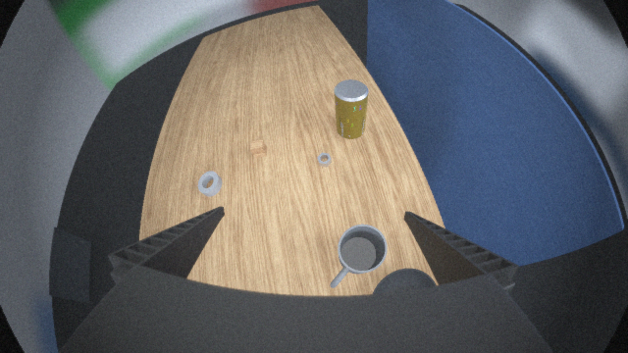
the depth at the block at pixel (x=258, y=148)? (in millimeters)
442mm

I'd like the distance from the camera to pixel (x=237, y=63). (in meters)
0.704m

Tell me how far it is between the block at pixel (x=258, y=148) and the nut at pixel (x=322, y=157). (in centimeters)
13.9cm

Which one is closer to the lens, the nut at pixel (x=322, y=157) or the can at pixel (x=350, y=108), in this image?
the can

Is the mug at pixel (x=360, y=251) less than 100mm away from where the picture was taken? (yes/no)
no

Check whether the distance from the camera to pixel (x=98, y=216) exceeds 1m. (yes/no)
yes

